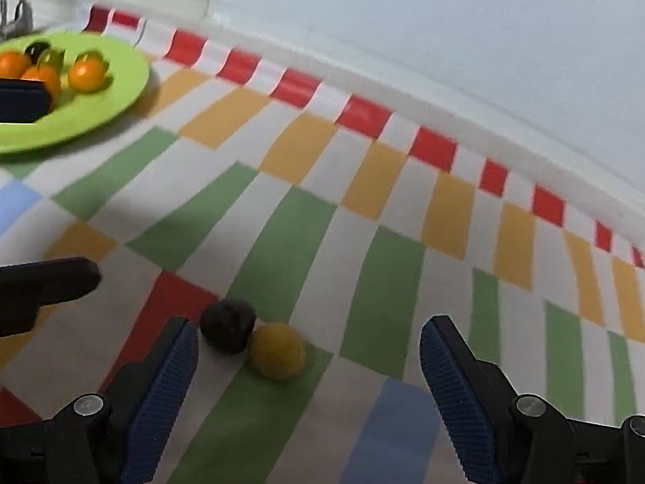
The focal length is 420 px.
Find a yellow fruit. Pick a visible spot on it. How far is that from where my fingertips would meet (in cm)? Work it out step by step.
Where the fingertips would meet: pixel (312, 324), depth ≈ 12.9 cm
Yellow fruit: pixel (278, 350), depth ≈ 18.8 cm
Forward = object depth - fingertip depth = 18.8 - 12.9 = 5.9 cm
Right of the fingertips ≈ -1.6 cm
Down from the fingertips ≈ 2.9 cm
Total distance = √(forward² + right² + down²) = √(5.9² + (-1.6)² + 2.9²) = 6.8 cm
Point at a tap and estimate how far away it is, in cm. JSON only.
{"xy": [22, 16], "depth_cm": 37.6}
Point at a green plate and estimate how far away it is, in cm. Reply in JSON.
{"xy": [74, 114], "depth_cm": 29.9}
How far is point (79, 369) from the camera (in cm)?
16.9
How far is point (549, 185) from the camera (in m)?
0.38
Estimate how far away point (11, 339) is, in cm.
16.7
